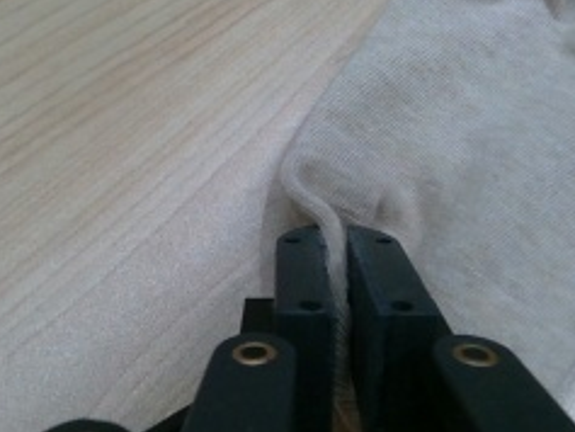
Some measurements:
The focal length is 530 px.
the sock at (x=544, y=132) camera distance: 5 inches
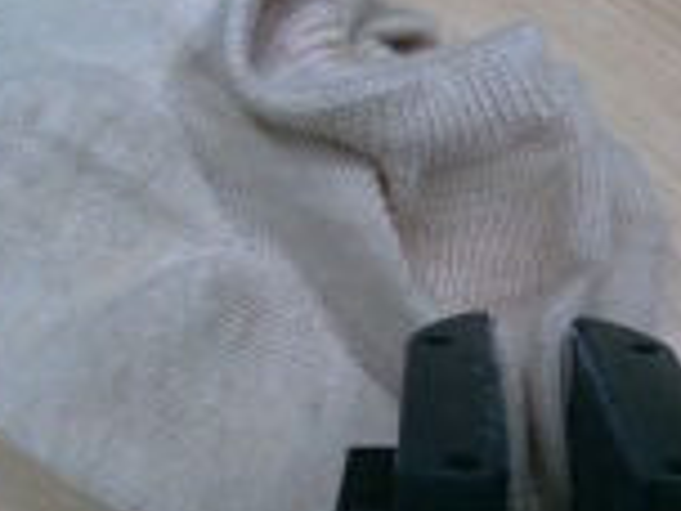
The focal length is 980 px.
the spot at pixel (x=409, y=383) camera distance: 3 inches
